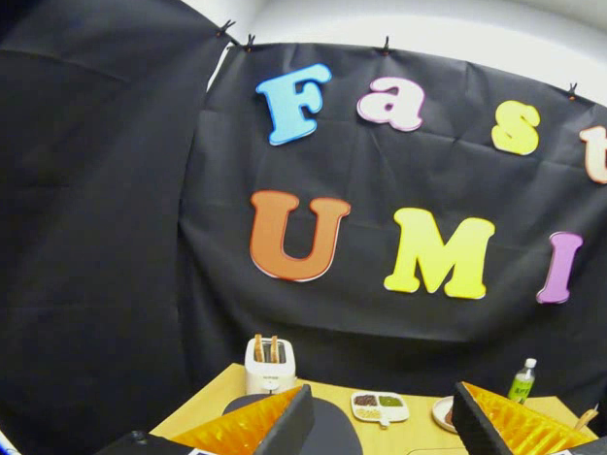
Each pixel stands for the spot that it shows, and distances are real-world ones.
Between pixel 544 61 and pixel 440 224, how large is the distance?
3.272 ft

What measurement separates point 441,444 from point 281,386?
399mm

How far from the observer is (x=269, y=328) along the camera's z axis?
0.952 meters

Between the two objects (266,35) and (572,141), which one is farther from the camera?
(266,35)

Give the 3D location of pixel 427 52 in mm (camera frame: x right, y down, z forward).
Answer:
(407, -783, 948)

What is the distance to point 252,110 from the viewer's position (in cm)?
105.8

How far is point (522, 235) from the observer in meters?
0.810

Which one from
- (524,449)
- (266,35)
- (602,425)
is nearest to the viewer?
(524,449)

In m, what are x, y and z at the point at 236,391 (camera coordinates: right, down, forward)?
(-0.211, 0.477, 0.711)

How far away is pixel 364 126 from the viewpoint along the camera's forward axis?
96.5 cm

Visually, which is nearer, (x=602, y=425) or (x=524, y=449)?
(x=524, y=449)

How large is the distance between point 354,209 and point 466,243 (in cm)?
37.3

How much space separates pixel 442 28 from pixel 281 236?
45.21 inches

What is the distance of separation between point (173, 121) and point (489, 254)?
1154mm

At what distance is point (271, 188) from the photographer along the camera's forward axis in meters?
1.009

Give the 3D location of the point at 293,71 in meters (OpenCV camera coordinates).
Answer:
(-0.080, -0.660, 1.033)

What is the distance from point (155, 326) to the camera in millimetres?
916

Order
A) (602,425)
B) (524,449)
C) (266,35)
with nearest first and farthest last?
(524,449)
(602,425)
(266,35)

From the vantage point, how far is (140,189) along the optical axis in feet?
2.837

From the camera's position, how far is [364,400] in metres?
0.689

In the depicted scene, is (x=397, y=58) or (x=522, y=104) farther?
(x=397, y=58)

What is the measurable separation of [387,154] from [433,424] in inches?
35.61

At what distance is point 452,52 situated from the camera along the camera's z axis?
3.053ft
